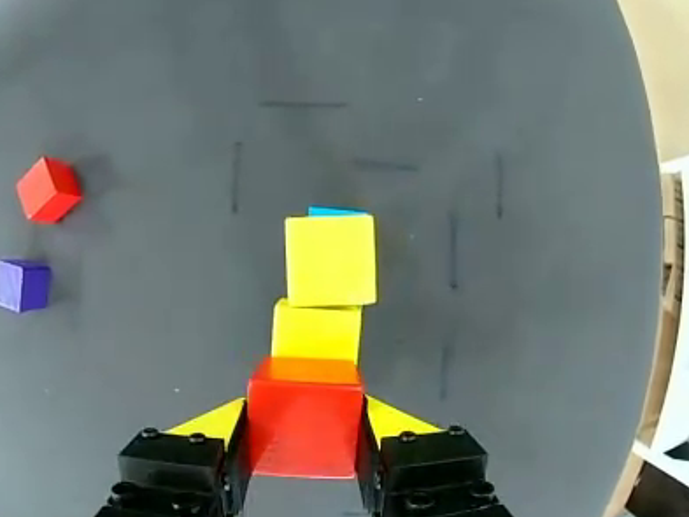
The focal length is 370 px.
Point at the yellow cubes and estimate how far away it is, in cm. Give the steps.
Location: (330, 260)
Edges: (332, 212), (332, 307)
Apparent size = 307 - 212 = 95 px
Actual size ≈ 3.2 cm
Depth = focal length * actual size / apparent size = 370 * 3.2 / 95 = 12.5 cm
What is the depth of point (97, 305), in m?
0.212
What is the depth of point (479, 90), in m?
0.209
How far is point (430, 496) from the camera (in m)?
0.061
